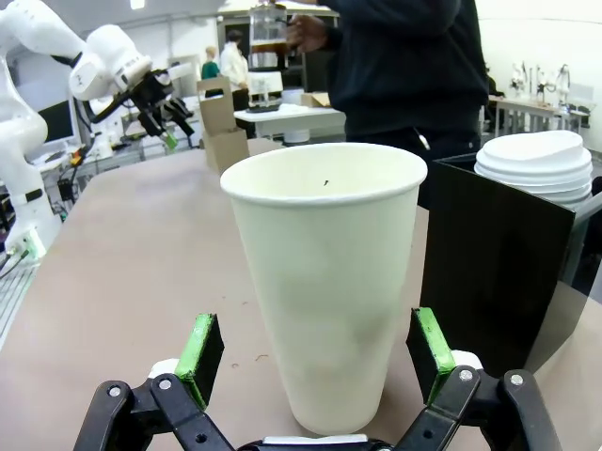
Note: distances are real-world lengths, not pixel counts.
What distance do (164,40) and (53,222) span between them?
6.09 m

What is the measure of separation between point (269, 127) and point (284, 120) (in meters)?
0.09

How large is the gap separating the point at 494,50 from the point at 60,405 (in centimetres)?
750.8

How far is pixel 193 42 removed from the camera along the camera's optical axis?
563.0 cm

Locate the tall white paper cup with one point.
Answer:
(324, 283)

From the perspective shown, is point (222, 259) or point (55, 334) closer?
point (55, 334)

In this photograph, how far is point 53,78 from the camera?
15.039 feet

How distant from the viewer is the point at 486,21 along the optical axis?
5227 mm

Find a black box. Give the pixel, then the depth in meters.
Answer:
(494, 255), 0.189 meters

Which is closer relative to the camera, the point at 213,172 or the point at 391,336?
the point at 391,336

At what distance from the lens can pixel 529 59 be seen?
183.92 inches

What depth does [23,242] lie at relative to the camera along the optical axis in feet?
2.36

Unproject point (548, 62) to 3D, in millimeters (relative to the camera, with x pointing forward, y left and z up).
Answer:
(4310, -4328, 2993)

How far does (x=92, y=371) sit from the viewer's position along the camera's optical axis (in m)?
0.25

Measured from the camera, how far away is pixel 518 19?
14.902 feet

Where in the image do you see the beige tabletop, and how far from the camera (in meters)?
(123,283), 0.381 meters

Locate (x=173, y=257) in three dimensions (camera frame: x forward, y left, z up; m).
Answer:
(0.428, 0.167, -0.032)

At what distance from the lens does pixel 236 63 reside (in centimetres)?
407.1

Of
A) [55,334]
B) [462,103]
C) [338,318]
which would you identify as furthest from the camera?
[462,103]

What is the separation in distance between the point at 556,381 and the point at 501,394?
0.19 metres
